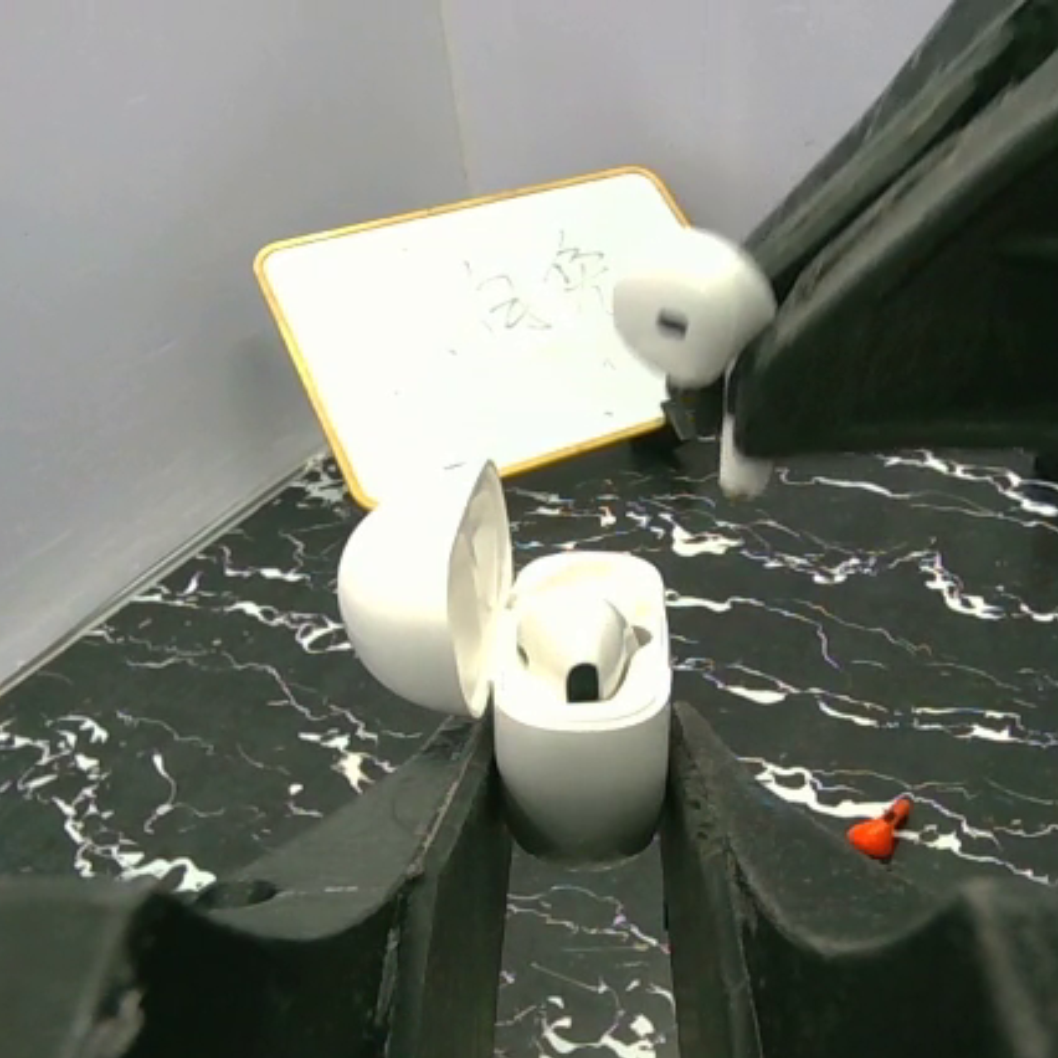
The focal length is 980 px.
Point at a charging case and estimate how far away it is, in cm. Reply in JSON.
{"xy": [430, 594], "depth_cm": 10.3}
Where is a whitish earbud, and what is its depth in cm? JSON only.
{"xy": [691, 309], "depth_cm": 10.1}
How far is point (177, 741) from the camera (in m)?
0.459
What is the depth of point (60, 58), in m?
0.511
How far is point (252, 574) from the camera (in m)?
0.572
